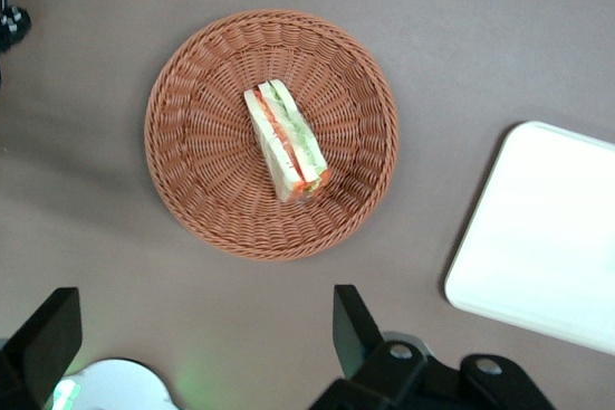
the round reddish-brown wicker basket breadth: 291 mm.
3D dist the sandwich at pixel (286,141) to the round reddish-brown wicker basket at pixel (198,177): 149 mm.
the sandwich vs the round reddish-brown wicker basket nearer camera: The sandwich.
